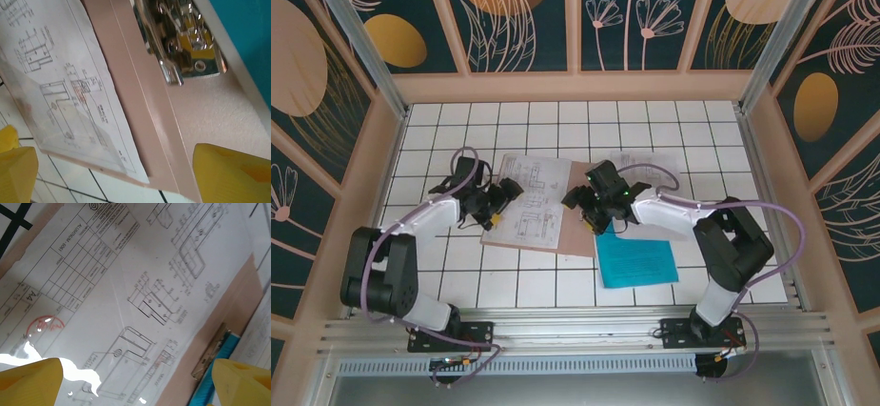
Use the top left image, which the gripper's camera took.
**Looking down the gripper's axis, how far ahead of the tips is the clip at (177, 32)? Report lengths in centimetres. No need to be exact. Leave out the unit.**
4

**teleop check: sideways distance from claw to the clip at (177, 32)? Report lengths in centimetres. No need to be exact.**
3 to the right

